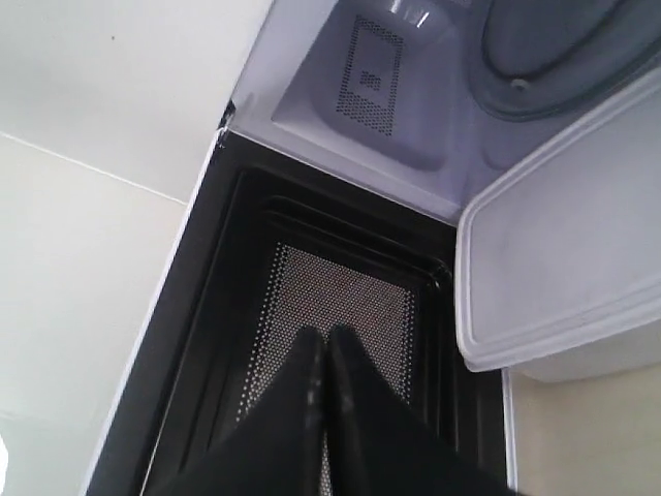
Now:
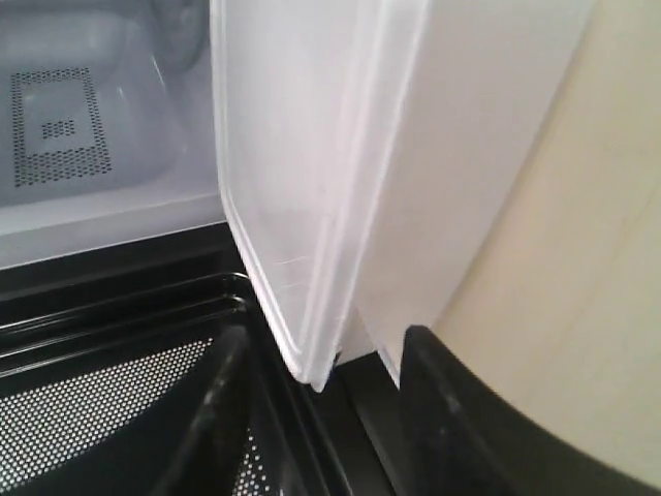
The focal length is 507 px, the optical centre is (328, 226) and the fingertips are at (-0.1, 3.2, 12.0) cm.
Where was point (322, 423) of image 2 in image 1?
[456, 384]
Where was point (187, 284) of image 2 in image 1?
[416, 253]
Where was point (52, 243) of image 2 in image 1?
[348, 171]
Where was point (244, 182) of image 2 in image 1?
[494, 227]
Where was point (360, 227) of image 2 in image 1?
[595, 333]
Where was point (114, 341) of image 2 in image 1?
[367, 258]
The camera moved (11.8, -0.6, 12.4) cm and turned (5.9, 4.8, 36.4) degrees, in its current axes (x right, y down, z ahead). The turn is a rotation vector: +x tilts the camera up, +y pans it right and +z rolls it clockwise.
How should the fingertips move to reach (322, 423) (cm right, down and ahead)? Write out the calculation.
Same point in image 1: (456, 384)
Lens distortion: small
Without the rotation = (456, 384) rotated by (-5.9, -4.8, -36.4) degrees = (502, 339)
Shift in x = 502 - 322 = 180 px
Pixels from centre = 502 - 328 = 174 px
Depth = (focal length * move right - pixels from centre * move ahead) / shift = (507 * 11.8 - 174 * 12.4) / 180 = (5982.6 - 2157.6) / 180 = 3825 / 180 = 21.2 cm
Right of the camera = (x - centre x) * depth / focal length = (322 - 328) * 21.2 / 507 = -0.3 cm
Down from the camera = (y - centre y) * depth / focal length = (423 - 226) * 21.2 / 507 = 8.2 cm
Offset = (right, down, depth) - fingertips = (-0.3, 8.2, 21.2) - (-0.1, 3.2, 12.0) = (-0.2, 5.0, 9.2) cm
Between the fingers? no
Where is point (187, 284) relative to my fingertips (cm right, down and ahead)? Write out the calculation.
Same point in image 1: (416, 253)
Lens distortion: small
Without the rotation = (416, 253) rotated by (-5.9, -4.8, -36.4) degrees = (391, 257)
Shift in x = 391 - 187 = 204 px
Pixels from centre = 391 - 328 = 63 px
Depth = (focal length * move right - pixels from centre * move ahead) / shift = (507 * 11.8 - 63 * 12.4) / 204 = (5982.6 - 781.2) / 204 = 5201.4 / 204 = 25.5 cm
Right of the camera = (x - centre x) * depth / focal length = (187 - 328) * 25.5 / 507 = -7.1 cm
Down from the camera = (y - centre y) * depth / focal length = (284 - 226) * 25.5 / 507 = 2.9 cm
Offset = (right, down, depth) - fingertips = (-7.1, 2.9, 25.5) - (-0.1, 3.2, 12.0) = (-7.0, -0.3, 13.5) cm
Between the fingers? no
